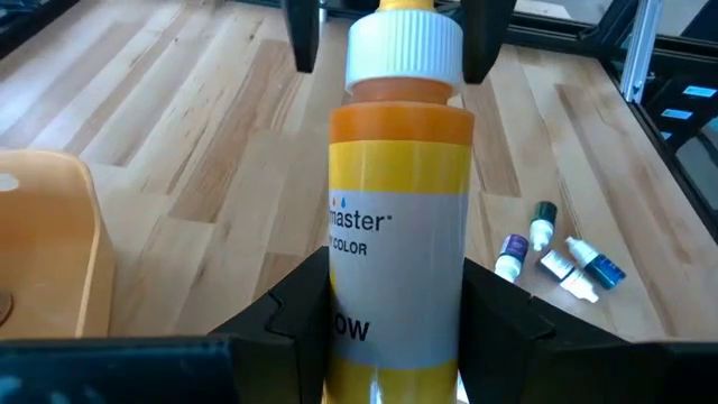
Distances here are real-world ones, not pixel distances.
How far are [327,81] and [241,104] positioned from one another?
105mm

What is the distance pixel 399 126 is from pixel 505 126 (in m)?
0.38

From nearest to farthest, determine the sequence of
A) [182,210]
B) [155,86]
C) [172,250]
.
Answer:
[172,250]
[182,210]
[155,86]

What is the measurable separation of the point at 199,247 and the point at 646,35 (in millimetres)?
589

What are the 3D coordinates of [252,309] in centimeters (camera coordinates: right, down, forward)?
(-2.0, 1.9, 6.8)

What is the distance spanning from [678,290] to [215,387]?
39.0 centimetres

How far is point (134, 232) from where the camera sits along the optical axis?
0.910ft

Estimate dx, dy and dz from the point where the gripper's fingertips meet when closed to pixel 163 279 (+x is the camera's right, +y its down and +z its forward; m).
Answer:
(-0.151, 0.033, 0.148)

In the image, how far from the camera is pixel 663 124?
23.66 inches

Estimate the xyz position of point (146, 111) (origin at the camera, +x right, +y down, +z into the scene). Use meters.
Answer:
(-0.217, -0.096, 0.363)

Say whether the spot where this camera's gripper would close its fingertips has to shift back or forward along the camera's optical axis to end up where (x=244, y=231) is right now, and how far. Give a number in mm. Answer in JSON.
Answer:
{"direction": "forward", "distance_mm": 180}

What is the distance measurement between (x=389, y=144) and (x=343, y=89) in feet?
1.21

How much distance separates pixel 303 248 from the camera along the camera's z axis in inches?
11.26

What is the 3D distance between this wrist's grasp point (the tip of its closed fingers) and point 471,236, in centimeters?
22.0

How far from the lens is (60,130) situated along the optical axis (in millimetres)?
334

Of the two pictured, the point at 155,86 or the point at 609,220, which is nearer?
the point at 609,220

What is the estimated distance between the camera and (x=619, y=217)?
1.134 feet

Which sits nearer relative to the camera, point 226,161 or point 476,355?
point 476,355

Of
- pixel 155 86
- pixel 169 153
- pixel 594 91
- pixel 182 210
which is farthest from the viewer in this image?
pixel 594 91

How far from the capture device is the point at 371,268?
0.256 ft

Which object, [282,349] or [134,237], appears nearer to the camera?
[282,349]

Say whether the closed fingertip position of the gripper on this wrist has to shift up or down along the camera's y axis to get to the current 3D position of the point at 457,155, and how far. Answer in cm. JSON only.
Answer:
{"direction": "up", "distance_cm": 3.0}

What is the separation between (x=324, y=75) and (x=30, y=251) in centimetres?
32.3

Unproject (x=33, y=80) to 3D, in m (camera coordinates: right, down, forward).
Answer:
(-0.340, -0.131, 0.372)

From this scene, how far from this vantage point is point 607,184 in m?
0.37

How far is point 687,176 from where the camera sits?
0.39 m

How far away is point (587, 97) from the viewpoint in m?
0.47
